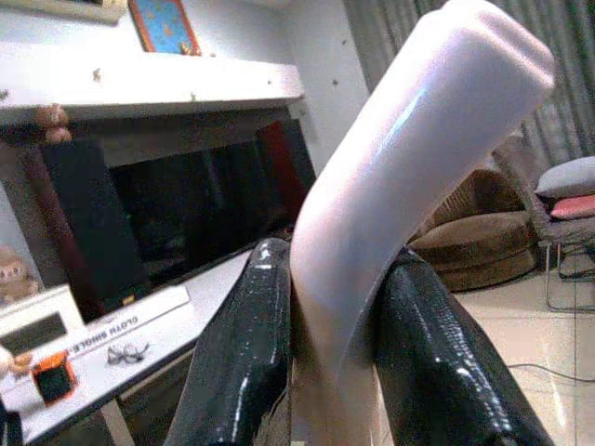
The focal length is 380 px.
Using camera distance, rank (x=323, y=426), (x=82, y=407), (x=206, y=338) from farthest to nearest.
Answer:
1. (x=82, y=407)
2. (x=323, y=426)
3. (x=206, y=338)

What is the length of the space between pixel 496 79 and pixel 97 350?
123.7cm

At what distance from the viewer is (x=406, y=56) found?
70 millimetres

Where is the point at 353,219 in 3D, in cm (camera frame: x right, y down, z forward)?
(1.0, 0.0, 6.9)

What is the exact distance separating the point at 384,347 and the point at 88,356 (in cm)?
120.0

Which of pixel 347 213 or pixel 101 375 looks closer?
pixel 347 213

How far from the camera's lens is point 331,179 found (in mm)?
73

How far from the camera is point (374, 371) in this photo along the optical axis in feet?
0.266

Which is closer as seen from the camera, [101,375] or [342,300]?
[342,300]

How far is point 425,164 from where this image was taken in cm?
6.7

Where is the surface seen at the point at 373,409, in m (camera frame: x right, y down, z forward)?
(0.017, 0.044, 0.087)

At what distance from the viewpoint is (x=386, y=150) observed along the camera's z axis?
67 mm

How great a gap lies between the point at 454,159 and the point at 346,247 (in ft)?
0.082

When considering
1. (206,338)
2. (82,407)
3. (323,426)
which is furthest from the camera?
(82,407)

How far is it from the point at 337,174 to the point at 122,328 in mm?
1257

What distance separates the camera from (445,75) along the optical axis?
0.212 feet

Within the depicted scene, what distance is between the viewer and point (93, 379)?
916mm

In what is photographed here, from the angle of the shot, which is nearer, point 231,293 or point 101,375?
point 231,293

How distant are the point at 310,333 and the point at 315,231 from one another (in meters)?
0.021

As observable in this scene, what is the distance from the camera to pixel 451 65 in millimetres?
64

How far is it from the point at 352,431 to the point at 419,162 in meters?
0.061

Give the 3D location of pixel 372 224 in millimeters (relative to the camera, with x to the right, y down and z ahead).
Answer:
(14, 1, 69)

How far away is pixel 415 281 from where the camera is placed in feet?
0.232
